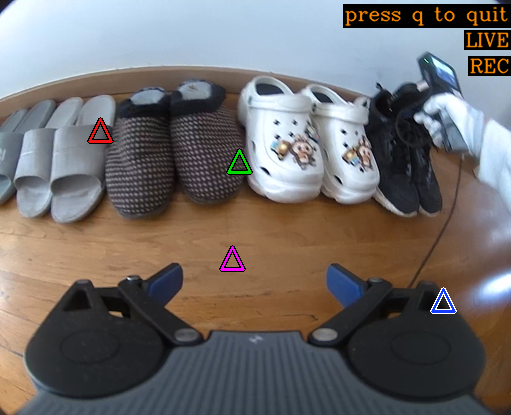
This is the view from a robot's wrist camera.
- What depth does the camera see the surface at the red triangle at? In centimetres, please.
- That's 27.4 cm.
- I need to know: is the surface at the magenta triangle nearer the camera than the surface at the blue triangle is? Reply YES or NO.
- NO.
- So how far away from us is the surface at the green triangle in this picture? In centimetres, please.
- Close to 31.1 cm.
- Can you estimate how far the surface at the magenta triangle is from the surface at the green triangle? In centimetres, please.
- Close to 12.9 cm.
